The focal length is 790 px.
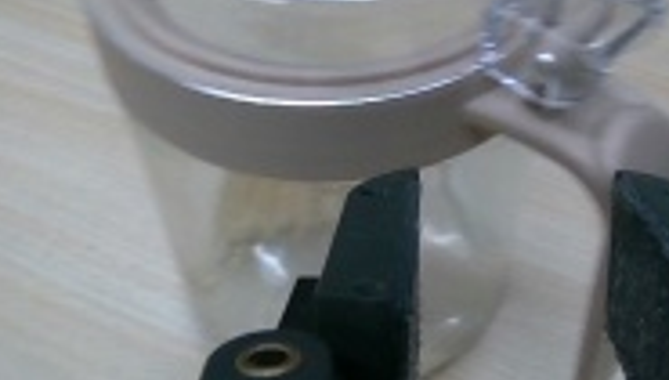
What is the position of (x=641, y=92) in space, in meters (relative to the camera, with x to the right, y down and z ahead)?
(0.097, -0.031, 0.237)

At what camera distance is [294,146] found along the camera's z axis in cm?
12.2

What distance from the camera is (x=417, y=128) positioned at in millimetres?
118

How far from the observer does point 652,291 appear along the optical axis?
0.081 meters

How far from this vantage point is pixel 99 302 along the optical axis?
19.9 cm

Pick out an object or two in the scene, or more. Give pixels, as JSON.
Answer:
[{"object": "clear jar", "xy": [305, 92]}]

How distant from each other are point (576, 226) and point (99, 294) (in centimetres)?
12.2

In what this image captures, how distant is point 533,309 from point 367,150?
9.2 centimetres

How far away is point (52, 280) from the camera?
0.204 m

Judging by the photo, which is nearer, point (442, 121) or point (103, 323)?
point (442, 121)

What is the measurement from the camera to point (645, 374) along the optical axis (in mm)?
83

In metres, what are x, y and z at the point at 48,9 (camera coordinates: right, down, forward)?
(-0.092, -0.059, 0.272)

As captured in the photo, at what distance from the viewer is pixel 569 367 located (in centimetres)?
18.0

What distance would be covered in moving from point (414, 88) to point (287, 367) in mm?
60

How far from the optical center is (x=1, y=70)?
0.254 m

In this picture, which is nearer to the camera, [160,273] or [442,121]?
[442,121]

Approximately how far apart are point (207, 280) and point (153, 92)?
84mm

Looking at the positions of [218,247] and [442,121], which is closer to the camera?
[442,121]
